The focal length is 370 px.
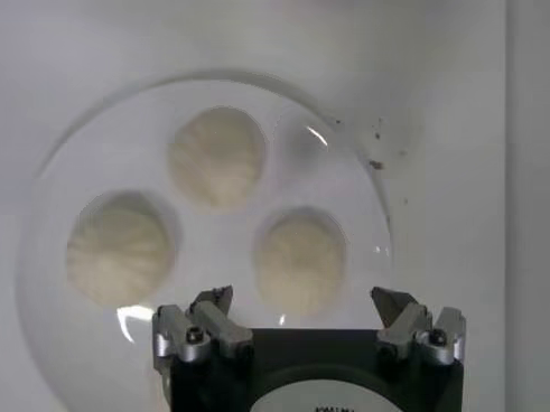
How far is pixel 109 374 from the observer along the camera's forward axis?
0.317m

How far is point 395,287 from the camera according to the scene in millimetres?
361

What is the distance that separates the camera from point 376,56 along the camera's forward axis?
1.220 feet

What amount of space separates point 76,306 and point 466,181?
1.285 feet

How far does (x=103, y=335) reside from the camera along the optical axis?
0.318 meters

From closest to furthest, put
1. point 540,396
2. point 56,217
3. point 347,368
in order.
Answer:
1. point 347,368
2. point 56,217
3. point 540,396

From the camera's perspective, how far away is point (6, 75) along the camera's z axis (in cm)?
32.1

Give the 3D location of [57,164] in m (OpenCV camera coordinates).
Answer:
(-0.177, -0.034, 0.303)

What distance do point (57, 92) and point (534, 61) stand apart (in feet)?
1.585

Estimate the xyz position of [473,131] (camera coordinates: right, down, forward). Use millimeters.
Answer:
(212, -79, 383)

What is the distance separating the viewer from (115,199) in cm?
32.1

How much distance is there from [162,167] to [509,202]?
0.356 m

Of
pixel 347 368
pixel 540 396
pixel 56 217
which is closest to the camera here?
pixel 347 368

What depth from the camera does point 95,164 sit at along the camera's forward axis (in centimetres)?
31.3

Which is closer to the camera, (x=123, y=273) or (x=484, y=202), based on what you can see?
(x=123, y=273)

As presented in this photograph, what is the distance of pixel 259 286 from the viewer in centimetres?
34.1

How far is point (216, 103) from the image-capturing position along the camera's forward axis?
1.071ft

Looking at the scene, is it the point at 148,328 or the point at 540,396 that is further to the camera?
the point at 540,396

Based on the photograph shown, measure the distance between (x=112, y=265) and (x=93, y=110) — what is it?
0.454ft

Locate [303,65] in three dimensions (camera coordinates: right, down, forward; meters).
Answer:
(0.028, -0.138, 0.360)

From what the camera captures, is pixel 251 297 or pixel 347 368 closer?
pixel 347 368

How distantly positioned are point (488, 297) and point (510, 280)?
31 mm

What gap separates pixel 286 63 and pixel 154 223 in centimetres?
19.7
